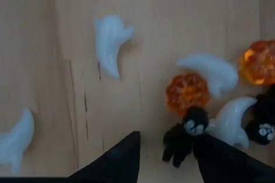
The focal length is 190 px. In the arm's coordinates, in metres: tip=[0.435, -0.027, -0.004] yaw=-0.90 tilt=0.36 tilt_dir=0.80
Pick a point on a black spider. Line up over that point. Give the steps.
Black spider: pixel (185, 135)
Where the gripper would land: (168, 137)
Gap right in the image: about 0.008 m
Gap up in the image: about 0.004 m
Image right, in the arm's axes = (cos(yaw), sin(yaw)) = (cos(-0.90), sin(-0.90)) = (0.622, -0.783)
Image up, in the arm's axes = (-sin(yaw), cos(yaw)) = (0.783, 0.622)
Move = gap right * image right + gap up * image up = 0.008 * (0.622, -0.783) + 0.004 * (0.783, 0.622) = (0.008, -0.004) m
Target = tip + move = (0.435, -0.027) + (0.008, -0.004) = (0.443, -0.031) m
Distance to move = sqrt(0.008^2 + (-0.004)^2) = 0.009 m
Lined up before moving (within 0.02 m)? 0.009 < 0.02, so yes
